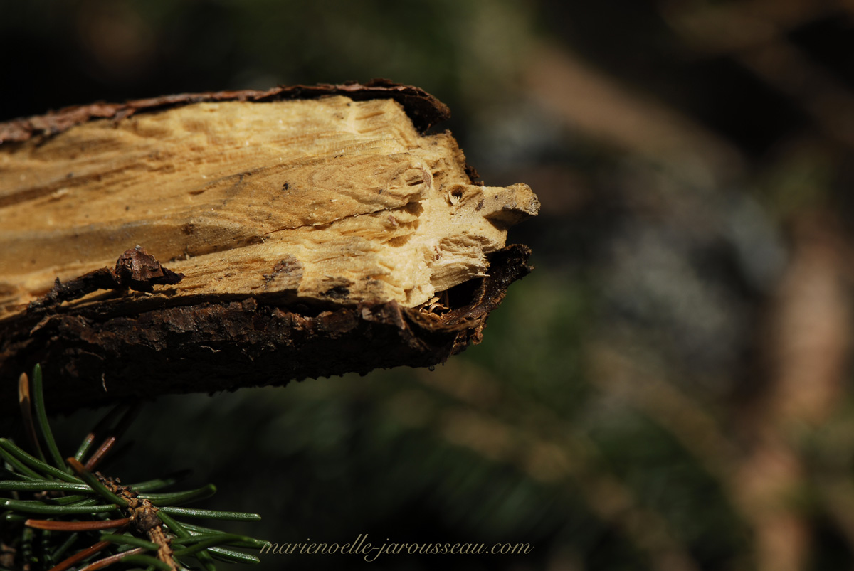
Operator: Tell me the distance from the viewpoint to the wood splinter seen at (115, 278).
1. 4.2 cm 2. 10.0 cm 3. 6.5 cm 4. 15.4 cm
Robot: 2.
